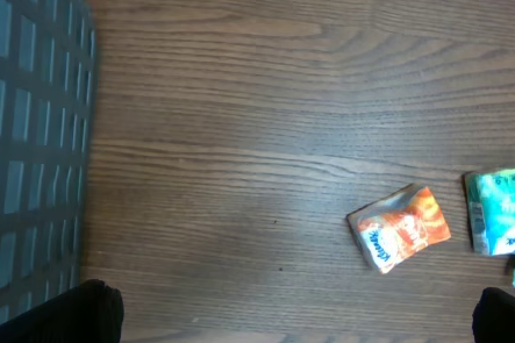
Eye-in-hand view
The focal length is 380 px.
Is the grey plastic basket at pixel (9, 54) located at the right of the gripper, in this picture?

No.

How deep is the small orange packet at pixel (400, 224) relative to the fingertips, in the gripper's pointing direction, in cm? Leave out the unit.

19

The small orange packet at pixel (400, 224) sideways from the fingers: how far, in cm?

9 right

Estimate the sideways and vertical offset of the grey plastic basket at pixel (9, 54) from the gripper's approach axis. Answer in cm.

13 left, 4 up

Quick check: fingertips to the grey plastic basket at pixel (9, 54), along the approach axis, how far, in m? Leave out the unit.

0.11

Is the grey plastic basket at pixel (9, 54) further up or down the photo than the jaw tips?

Up.

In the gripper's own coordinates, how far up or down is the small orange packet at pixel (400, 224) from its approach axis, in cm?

11 down

